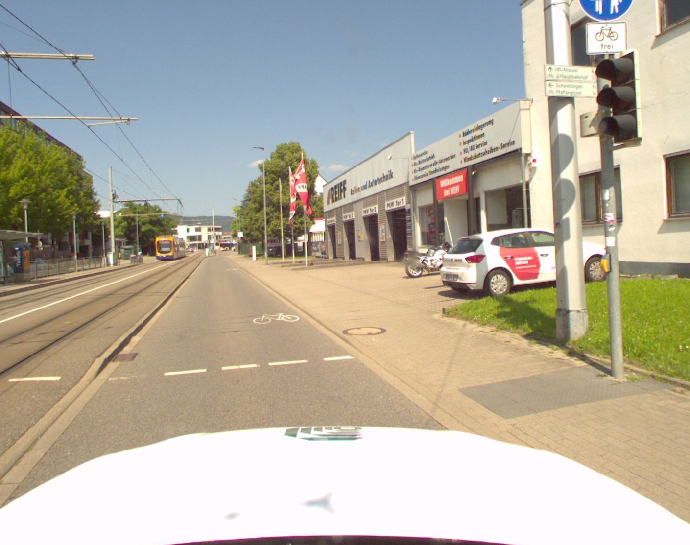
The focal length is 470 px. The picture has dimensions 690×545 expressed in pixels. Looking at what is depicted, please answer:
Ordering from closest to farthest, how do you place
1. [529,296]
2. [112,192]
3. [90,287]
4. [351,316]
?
1. [529,296]
2. [351,316]
3. [90,287]
4. [112,192]

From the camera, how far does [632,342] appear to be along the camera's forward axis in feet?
18.8

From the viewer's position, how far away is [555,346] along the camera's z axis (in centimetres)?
628

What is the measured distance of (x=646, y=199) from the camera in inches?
468

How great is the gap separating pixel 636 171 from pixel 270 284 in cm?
1234

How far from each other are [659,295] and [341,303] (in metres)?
6.35

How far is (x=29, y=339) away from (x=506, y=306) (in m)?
8.38

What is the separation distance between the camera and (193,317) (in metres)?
11.0

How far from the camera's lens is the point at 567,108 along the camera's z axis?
20.7 ft

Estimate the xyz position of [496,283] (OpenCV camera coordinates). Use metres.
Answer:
(3.26, 0.23, 10.61)

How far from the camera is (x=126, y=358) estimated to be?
685cm

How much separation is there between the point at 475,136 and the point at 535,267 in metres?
9.31

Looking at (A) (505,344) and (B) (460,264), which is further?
(B) (460,264)

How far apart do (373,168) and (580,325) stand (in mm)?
24536

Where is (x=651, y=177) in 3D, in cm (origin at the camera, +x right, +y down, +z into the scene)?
(724, -224, 1169)

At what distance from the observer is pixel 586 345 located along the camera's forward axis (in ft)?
19.7

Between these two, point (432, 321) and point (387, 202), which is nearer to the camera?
point (432, 321)

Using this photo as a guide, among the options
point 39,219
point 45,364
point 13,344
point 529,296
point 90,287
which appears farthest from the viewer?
point 39,219

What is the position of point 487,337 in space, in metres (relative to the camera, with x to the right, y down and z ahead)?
(2.03, 0.92, 7.10)

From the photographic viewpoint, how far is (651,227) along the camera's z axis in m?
11.8

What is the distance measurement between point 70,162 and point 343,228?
92.8 feet

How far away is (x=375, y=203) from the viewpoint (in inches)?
1194

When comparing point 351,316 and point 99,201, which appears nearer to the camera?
point 351,316
